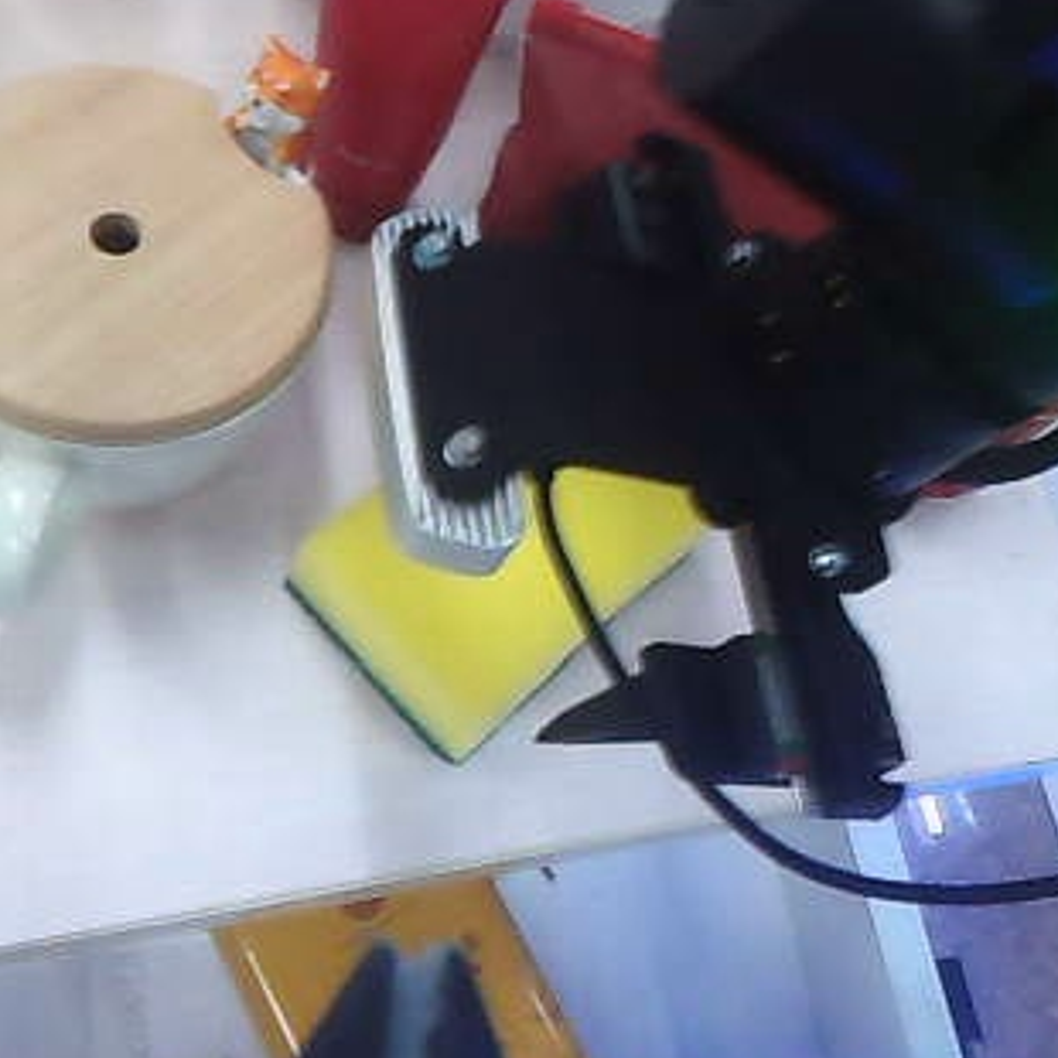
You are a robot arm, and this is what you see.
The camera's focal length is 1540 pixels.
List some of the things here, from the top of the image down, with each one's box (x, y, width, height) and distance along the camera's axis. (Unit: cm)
- small orange fox figurine: [225, 38, 106, 136]; 39.4 cm
- yellow sponge: [287, 471, 416, 290]; 40.1 cm

